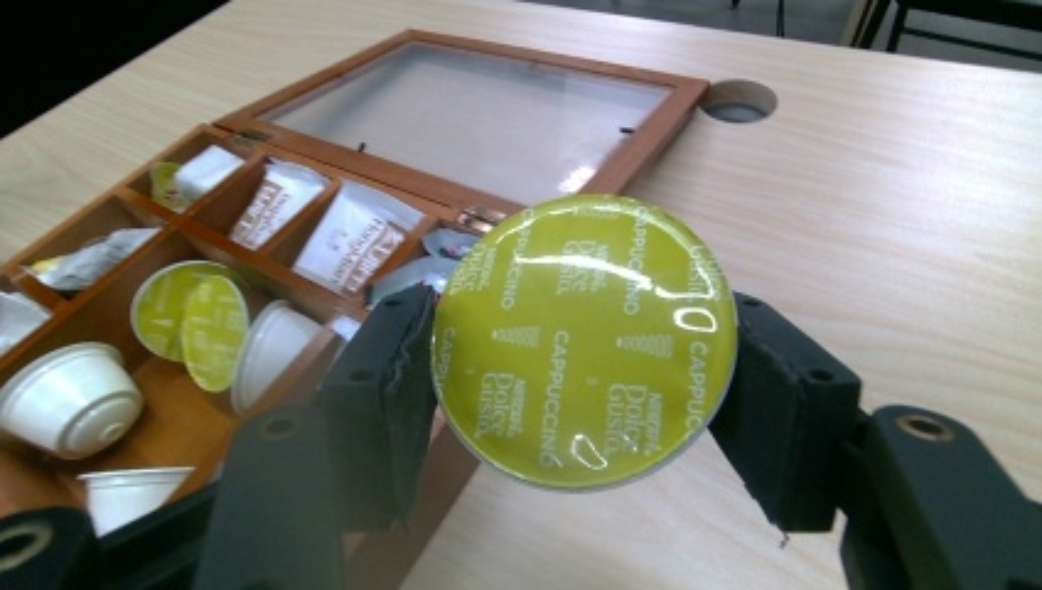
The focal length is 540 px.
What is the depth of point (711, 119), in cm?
34.3
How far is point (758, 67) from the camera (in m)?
0.37
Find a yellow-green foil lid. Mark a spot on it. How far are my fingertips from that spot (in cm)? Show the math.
Where the fingertips would meet: at (562, 325), depth ≈ 11.2 cm
Yellow-green foil lid: at (583, 352), depth ≈ 8.3 cm
Ahead = object depth - fingertip depth = 8.3 - 11.2 = -2.9 cm
Right of the fingertips ≈ 0.1 cm
Down from the fingertips ≈ 0.3 cm
Total distance = √(ahead² + right² + down²) = √((-2.9)² + 0.1² + 0.3²) = 2.9 cm
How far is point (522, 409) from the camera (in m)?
0.08
